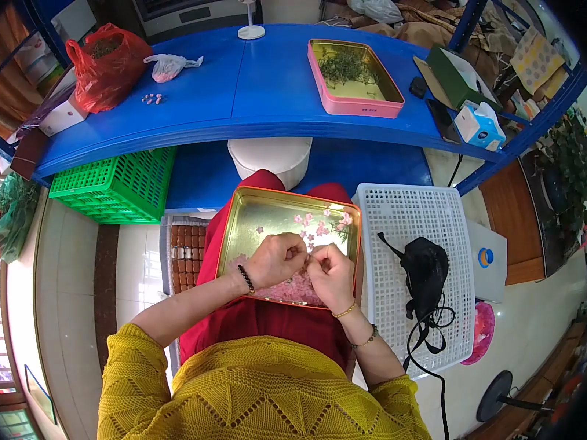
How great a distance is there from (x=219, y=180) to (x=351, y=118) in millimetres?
661

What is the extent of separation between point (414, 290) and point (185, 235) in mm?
640

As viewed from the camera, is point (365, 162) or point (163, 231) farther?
point (365, 162)

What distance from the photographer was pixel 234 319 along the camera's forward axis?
1.116 ft

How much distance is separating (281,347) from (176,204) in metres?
0.922

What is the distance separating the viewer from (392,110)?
47.2 cm

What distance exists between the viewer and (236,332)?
317 mm

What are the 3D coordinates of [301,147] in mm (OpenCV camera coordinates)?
(33, -265, 790)

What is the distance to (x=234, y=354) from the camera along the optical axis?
0.262m

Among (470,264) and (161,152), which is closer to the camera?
(470,264)

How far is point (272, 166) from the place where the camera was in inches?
30.35

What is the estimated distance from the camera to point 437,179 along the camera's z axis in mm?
1183

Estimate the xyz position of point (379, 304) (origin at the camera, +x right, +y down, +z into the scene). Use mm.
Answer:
(253, 242, 587)

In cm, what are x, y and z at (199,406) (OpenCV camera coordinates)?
(-8.2, 17.1, 13.9)

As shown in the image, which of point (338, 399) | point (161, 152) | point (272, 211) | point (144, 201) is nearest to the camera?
point (338, 399)

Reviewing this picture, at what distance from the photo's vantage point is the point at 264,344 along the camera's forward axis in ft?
0.914

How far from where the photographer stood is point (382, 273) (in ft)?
2.019

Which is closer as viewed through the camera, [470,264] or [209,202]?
[470,264]

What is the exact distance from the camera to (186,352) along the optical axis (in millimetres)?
362

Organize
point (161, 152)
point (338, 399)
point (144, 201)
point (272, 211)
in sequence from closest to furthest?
1. point (338, 399)
2. point (272, 211)
3. point (144, 201)
4. point (161, 152)

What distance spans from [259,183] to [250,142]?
36.2 centimetres

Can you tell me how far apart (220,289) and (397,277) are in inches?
21.19

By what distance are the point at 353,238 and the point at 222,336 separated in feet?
1.020
